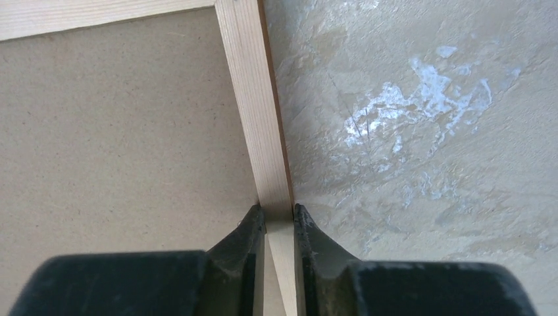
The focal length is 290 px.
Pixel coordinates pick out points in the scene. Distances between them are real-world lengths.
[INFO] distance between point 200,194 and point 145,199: 30 millimetres.
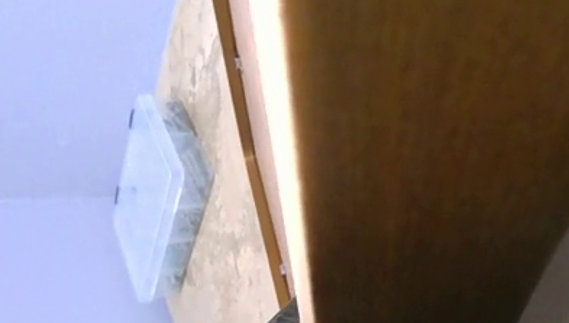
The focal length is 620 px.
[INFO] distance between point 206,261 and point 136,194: 128 millimetres.
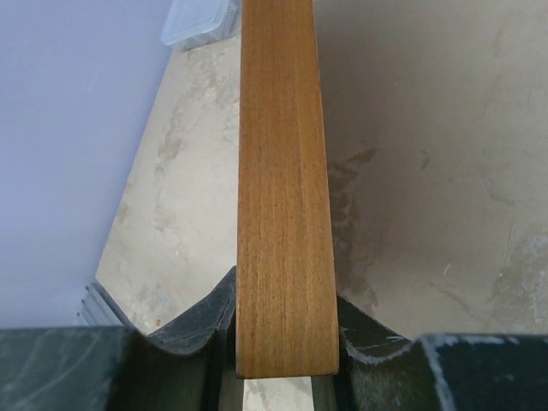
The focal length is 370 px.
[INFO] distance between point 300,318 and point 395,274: 245 millimetres.
